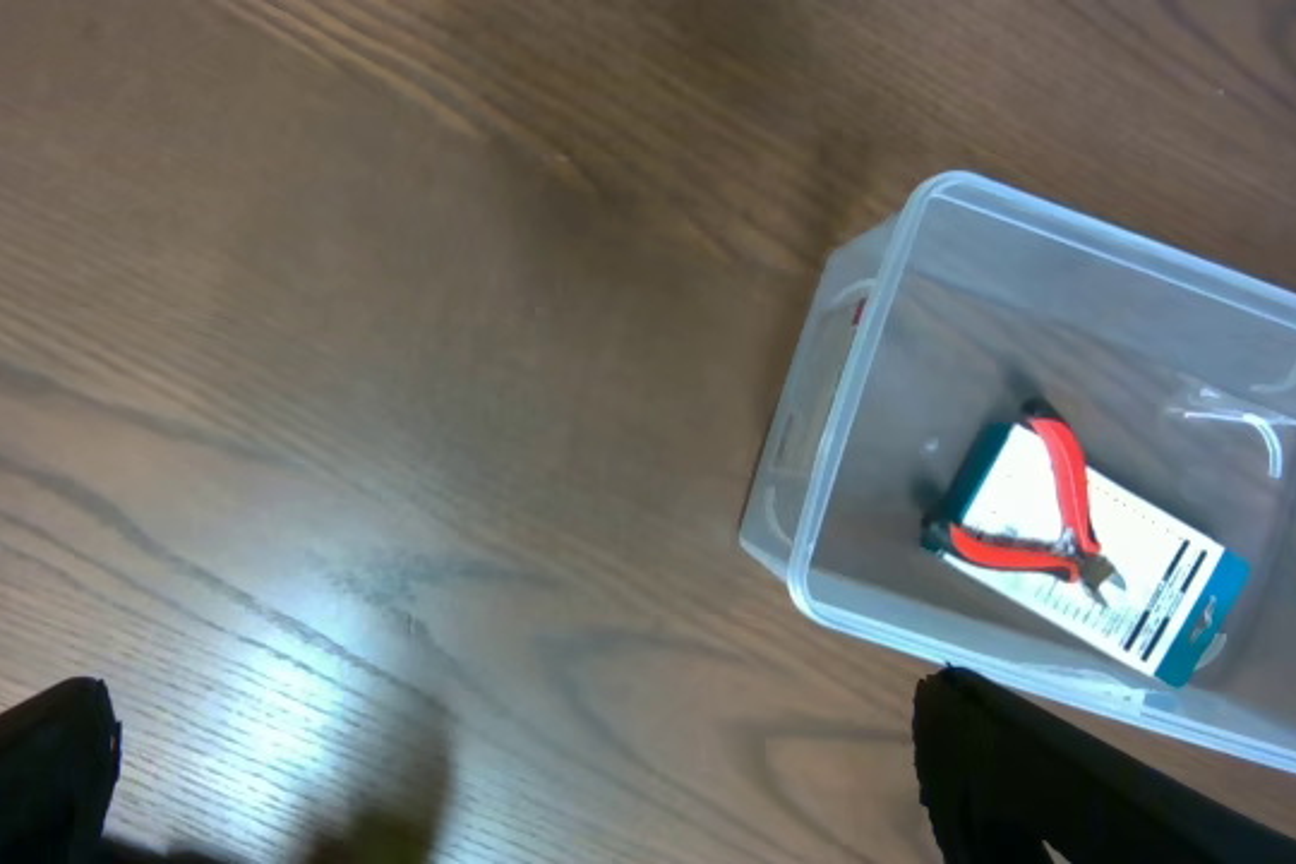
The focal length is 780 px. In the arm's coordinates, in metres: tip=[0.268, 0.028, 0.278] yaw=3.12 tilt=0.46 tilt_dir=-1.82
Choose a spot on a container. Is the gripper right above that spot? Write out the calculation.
Container: at (997, 301)
Where the gripper would land: (472, 498)
Gap right in the image ~ 0.270 m
Gap up in the image ~ 0.104 m
Image right, in the arm's axes = (cos(yaw), sin(yaw)) = (cos(3.12), sin(3.12)) = (-1.000, 0.022)
Image up, in the arm's axes = (-sin(yaw), cos(yaw)) = (-0.022, -1.000)
Move = gap right * image right + gap up * image up = 0.270 * (-1.000, 0.022) + 0.104 * (-0.022, -1.000) = (-0.272, -0.098) m
Goal = tip + move = (0.268, 0.028) + (-0.272, -0.098) = (-0.004, -0.070) m
Length of the move = sqrt((-0.272)**2 + (-0.098)**2) = 0.289 m
Lined up (within 0.02 m)? 0.289 >= 0.02, so no
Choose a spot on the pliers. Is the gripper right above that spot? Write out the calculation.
Pliers: at (1071, 560)
Where the gripper would land: (472, 498)
Gap right in the image ~ 0.291 m
Gap up in the image ~ -0.027 m
Image right, in the arm's axes = (cos(yaw), sin(yaw)) = (cos(3.12), sin(3.12)) = (-1.000, 0.022)
Image up, in the arm's axes = (-sin(yaw), cos(yaw)) = (-0.022, -1.000)
Move = gap right * image right + gap up * image up = 0.291 * (-1.000, 0.022) + (-0.027) * (-0.022, -1.000) = (-0.290, 0.033) m
Goal = tip + move = (0.268, 0.028) + (-0.290, 0.033) = (-0.022, 0.061) m
Length of the move = sqrt((-0.290)**2 + 0.033**2) = 0.292 m
Lined up (within 0.02 m)? 0.292 >= 0.02, so no
